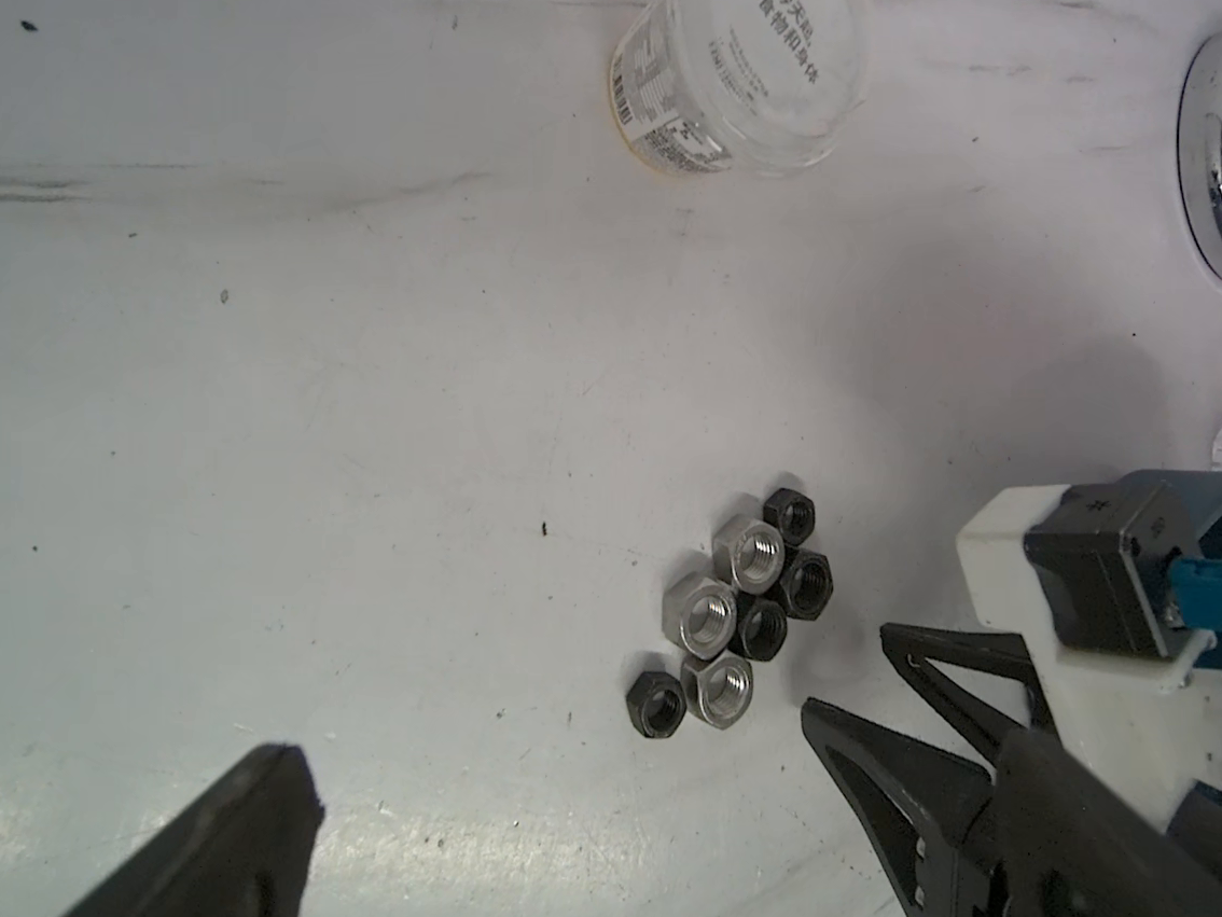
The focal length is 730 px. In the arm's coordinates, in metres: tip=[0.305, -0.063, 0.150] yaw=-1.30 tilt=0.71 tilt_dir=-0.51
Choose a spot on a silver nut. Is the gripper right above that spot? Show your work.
Silver nut: pixel (716, 680)
Where the gripper would land: (393, 550)
Error right in the picture: about 0.113 m
Error up in the picture: about -0.057 m
Picture right, in the arm's axes = (cos(yaw), sin(yaw)) = (cos(-1.30), sin(-1.30)) = (0.267, -0.964)
Picture up, in the arm's axes = (-sin(yaw), cos(yaw)) = (0.964, 0.267)
Move = error right * picture right + error up * picture up = 0.113 * (0.267, -0.964) + (-0.057) * (0.964, 0.267) = (-0.025, -0.124) m
Goal = tip + move = (0.305, -0.063) + (-0.025, -0.124) = (0.280, -0.187) m
Distance to move = sqrt((-0.025)^2 + (-0.124)^2) = 0.126 m
Lined up (within 0.02 m)? 0.126 >= 0.02, so no
